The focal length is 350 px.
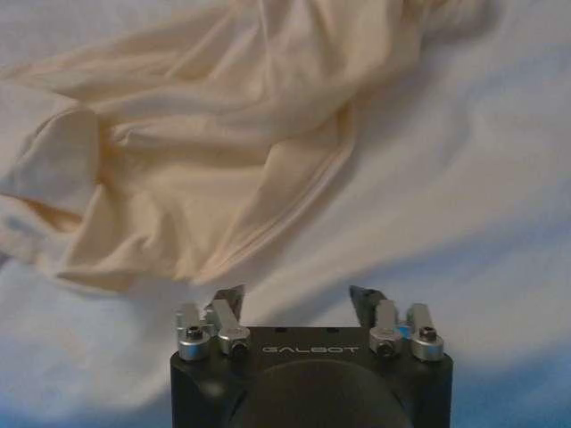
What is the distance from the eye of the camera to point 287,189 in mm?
276

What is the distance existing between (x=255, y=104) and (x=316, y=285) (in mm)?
148

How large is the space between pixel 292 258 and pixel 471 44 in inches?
9.97

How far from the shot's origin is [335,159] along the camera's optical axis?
11.11 inches

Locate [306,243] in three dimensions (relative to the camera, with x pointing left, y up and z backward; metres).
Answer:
(-0.018, -0.021, -0.270)

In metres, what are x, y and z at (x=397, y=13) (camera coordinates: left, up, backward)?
(-0.097, 0.172, -0.293)

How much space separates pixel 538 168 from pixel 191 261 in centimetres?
27.3

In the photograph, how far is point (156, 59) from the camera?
1.186 feet

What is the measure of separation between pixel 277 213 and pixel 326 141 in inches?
2.86

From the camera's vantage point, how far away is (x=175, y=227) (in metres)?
0.29

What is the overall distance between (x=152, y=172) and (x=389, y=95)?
21.9 cm

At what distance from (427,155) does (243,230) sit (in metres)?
0.16

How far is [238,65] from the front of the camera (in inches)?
12.14

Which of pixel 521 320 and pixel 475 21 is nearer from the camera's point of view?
pixel 521 320

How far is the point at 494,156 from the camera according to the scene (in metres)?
0.27

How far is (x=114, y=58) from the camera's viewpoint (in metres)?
0.38

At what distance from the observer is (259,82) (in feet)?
0.94

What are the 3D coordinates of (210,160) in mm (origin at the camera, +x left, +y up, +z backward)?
(62, 48, -298)

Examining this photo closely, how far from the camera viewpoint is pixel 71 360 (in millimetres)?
277
